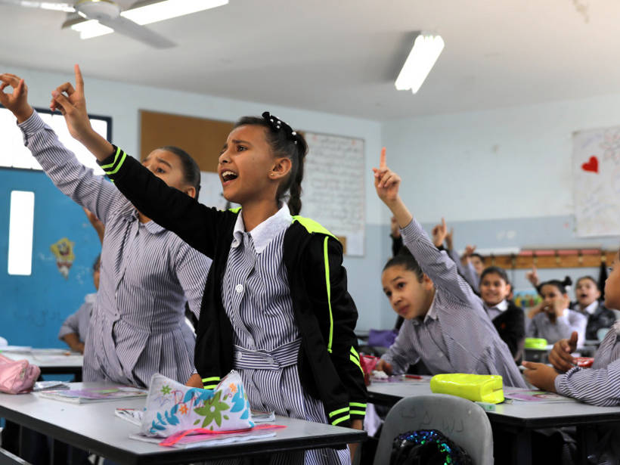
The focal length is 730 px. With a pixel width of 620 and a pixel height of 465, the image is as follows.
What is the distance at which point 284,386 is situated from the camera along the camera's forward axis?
160 cm

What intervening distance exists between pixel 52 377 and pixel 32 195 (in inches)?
61.1

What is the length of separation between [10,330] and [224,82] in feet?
9.33

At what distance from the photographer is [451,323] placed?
282 centimetres

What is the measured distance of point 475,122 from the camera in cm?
740

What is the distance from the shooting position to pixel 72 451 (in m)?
2.44

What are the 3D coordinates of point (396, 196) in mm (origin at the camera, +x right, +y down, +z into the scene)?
(257, -105, 2151)

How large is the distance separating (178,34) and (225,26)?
16.0 inches

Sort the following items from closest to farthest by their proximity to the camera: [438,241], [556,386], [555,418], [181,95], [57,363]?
[555,418] → [556,386] → [57,363] → [438,241] → [181,95]

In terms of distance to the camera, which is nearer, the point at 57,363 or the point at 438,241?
the point at 57,363

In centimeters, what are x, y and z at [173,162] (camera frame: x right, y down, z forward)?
(-44, -23, 234)

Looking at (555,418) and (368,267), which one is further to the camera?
(368,267)

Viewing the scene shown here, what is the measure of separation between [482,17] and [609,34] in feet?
3.49

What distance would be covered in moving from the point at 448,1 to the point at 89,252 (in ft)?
12.1

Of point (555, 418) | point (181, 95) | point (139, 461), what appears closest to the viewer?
point (139, 461)

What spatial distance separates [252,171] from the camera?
5.67 feet

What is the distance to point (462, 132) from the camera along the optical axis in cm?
746

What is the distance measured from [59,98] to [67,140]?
4.99 metres

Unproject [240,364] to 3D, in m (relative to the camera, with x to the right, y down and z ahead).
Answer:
(-0.16, 0.30, 1.63)

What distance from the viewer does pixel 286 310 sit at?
1633mm

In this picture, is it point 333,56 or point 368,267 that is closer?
point 333,56

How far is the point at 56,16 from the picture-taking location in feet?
16.2

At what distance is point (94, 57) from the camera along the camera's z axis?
19.4 ft
